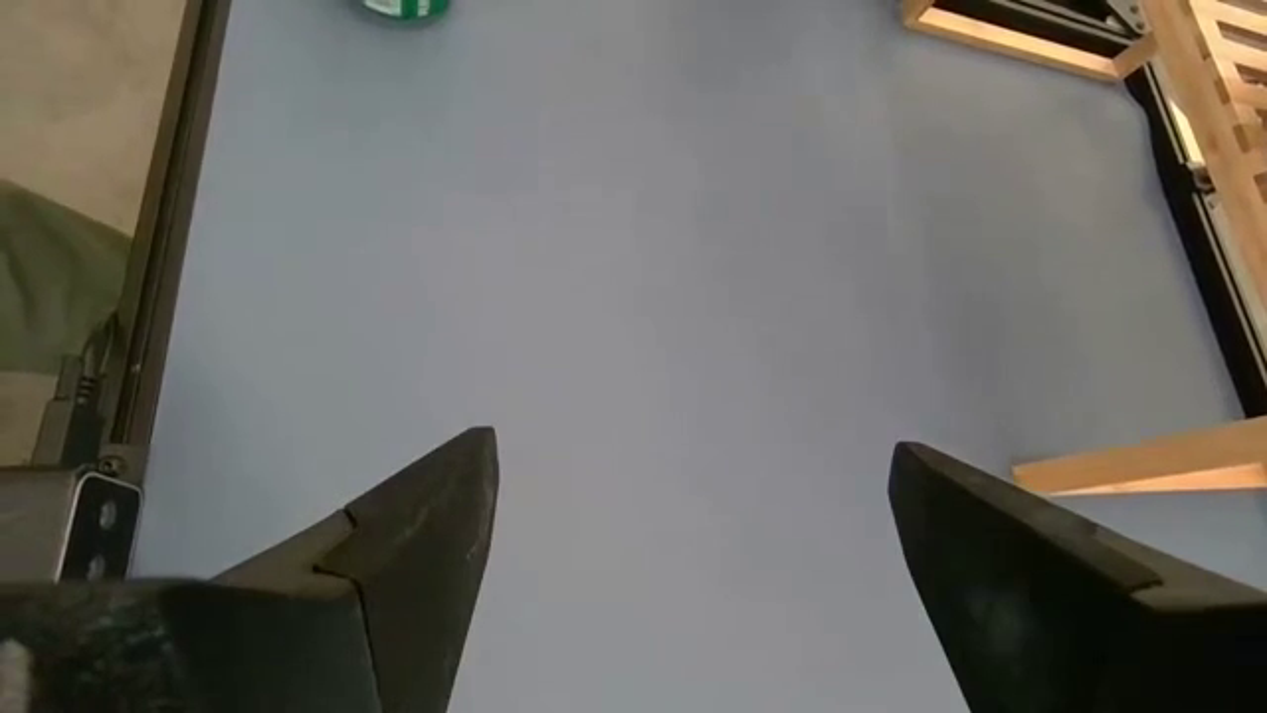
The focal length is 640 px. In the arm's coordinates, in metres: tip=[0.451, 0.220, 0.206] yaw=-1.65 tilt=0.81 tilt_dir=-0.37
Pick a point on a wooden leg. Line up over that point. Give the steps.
Wooden leg: pixel (1212, 458)
Where the gripper would land: (530, 572)
Gap right in the picture ≈ 0.307 m
Gap up in the picture ≈ 0.052 m
Picture right, in the arm's axes = (cos(yaw), sin(yaw)) = (cos(-1.65), sin(-1.65)) = (-0.079, -0.997)
Picture up, in the arm's axes = (-sin(yaw), cos(yaw)) = (0.997, -0.079)
Move = gap right * picture right + gap up * picture up = 0.307 * (-0.079, -0.997) + 0.052 * (0.997, -0.079) = (0.028, -0.310) m
Goal = tip + move = (0.451, 0.220) + (0.028, -0.310) = (0.479, -0.090) m
Length of the move = sqrt(0.028^2 + (-0.310)^2) = 0.311 m
Already lined up (within 0.02 m)? 0.311 >= 0.02, so no
